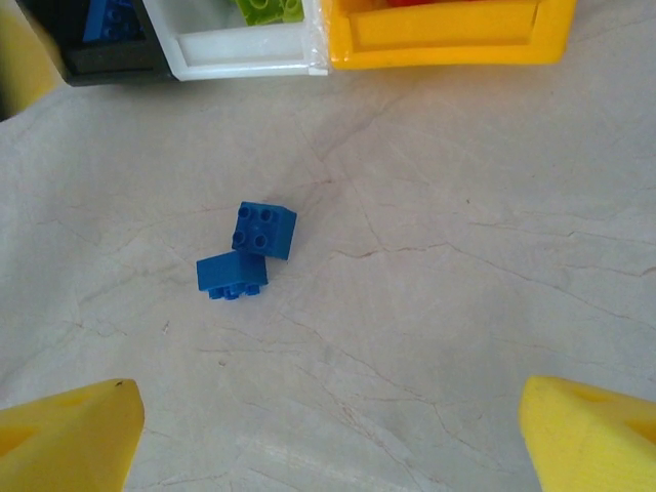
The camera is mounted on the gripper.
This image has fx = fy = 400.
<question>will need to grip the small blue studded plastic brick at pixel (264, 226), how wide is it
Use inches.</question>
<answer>1.4 in</answer>
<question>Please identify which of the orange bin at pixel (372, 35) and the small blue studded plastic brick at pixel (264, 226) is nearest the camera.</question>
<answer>Closer: the orange bin</answer>
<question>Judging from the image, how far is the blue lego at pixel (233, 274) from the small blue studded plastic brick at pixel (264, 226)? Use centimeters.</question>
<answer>Just about 3.5 cm.</answer>
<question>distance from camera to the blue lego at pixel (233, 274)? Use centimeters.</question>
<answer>About 23.8 cm.</answer>
